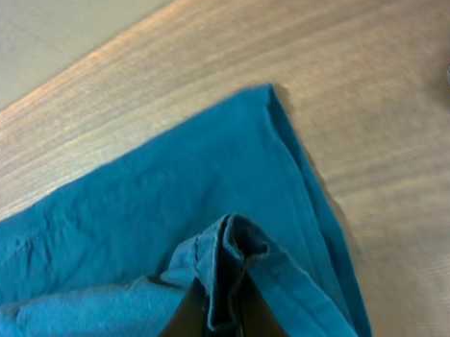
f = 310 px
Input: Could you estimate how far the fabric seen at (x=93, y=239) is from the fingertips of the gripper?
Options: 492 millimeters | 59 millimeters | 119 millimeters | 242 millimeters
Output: 242 millimeters
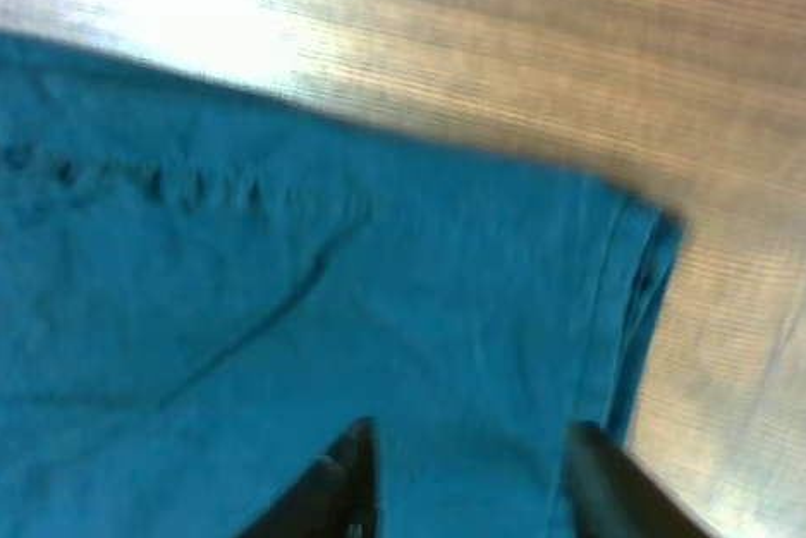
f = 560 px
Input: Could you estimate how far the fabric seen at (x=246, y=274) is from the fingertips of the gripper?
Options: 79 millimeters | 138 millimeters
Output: 138 millimeters
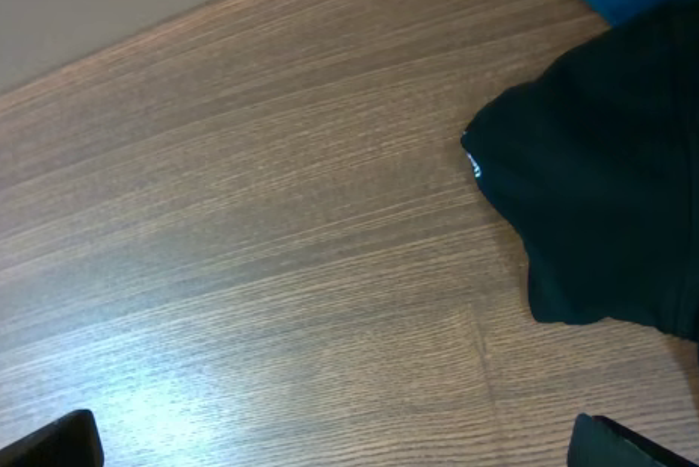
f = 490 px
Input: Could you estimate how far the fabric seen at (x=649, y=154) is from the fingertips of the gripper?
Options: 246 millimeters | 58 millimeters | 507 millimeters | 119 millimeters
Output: 246 millimeters
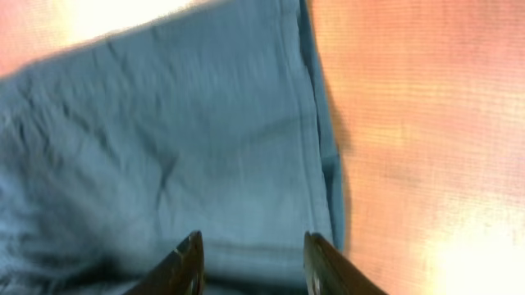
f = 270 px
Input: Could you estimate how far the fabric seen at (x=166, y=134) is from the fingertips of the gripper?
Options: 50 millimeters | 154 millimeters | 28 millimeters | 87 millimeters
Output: 154 millimeters
